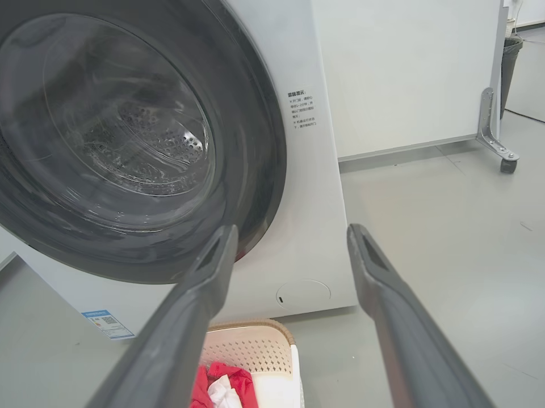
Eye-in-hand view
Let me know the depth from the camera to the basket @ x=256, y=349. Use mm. roughly 496 millimeters
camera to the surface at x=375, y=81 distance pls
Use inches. roughly 34.8 inches
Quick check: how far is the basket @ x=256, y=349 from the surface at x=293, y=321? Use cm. roughly 13.4 centimeters
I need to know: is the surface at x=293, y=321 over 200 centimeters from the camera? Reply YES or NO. NO
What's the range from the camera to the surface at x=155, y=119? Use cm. roughly 44.0 centimeters
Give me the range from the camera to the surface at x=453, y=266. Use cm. roughly 60.3 centimeters
